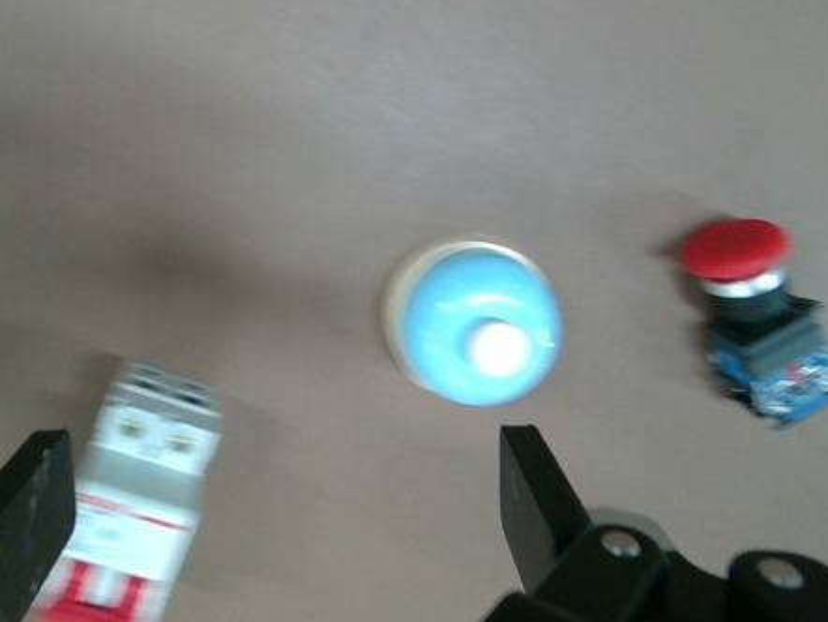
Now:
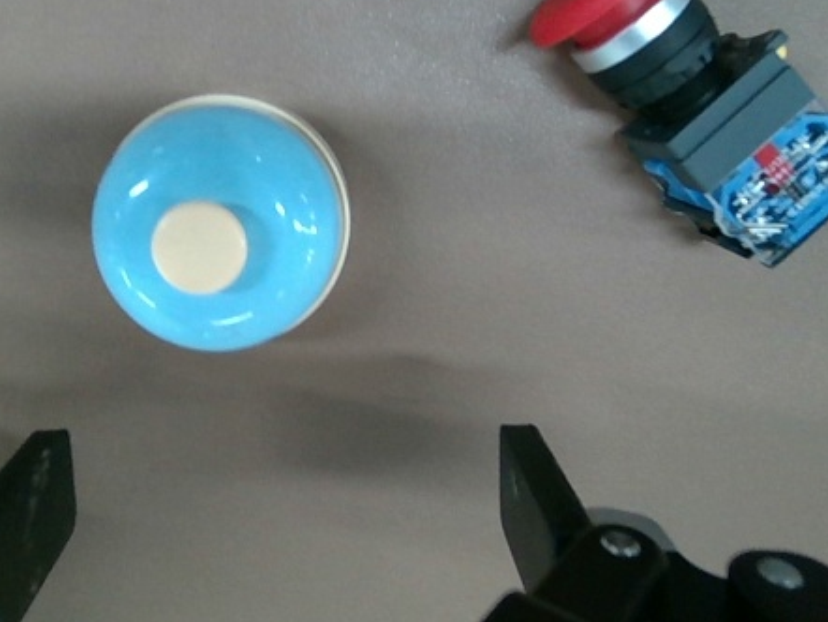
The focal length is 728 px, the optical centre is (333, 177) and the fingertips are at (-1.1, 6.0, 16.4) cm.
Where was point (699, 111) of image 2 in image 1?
[764, 334]
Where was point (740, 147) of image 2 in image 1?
[781, 360]
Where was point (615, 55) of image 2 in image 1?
[736, 292]
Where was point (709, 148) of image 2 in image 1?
[765, 357]
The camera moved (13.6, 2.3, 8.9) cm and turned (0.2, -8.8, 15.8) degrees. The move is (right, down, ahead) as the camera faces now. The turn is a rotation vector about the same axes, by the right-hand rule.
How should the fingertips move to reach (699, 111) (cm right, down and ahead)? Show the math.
Same point in image 1: (764, 334)
Lens distortion: small
Without the rotation = (764, 334) rotated by (-0.2, 8.8, -15.8) degrees = (962, 201)
Shift in x = 962 − 699 = 263 px
Pixels from centre = 962 − 333 = 629 px
Depth = (focal length × move right − pixels from centre × move ahead) ÷ shift = (728 × 13.6 − 629 × 8.9) ÷ 263 = (9900.8 − 5598.1) ÷ 263 = 4302.7 ÷ 263 = 16.4 cm
Right of the camera = (x − centre x) × depth ÷ focal length = (699 − 333) × 16.4 ÷ 728 = 8.2 cm
Down from the camera = (y − centre y) × depth ÷ focal length = (111 − 177) × 16.4 ÷ 728 = -1.5 cm
Offset = (right, down, depth) − fingertips = (8.2, -1.5, 16.4) − (-1.1, 6.0, 16.4) = (9.3, -7.5, 0.0) cm
Between the fingers? no
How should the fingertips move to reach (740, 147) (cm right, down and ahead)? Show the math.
Same point in image 1: (781, 360)
Lens distortion: small
Without the rotation = (781, 360) rotated by (-0.2, 8.8, -15.8) degrees = (992, 224)
Shift in x = 992 − 740 = 252 px
Pixels from centre = 992 − 333 = 659 px
Depth = (focal length × move right − pixels from centre × move ahead) ÷ shift = (728 × 13.6 − 659 × 8.9) ÷ 252 = (9900.8 − 5865.1) ÷ 252 = 4035.7 ÷ 252 = 16.0 cm
Right of the camera = (x − centre x) × depth ÷ focal length = (740 − 333) × 16.0 ÷ 728 = 8.9 cm
Down from the camera = (y − centre y) × depth ÷ focal length = (147 − 177) × 16.0 ÷ 728 = -0.7 cm
Offset = (right, down, depth) − fingertips = (8.9, -0.7, 16.0) − (-1.1, 6.0, 16.4) = (10.0, -6.7, -0.4) cm
Between the fingers? no
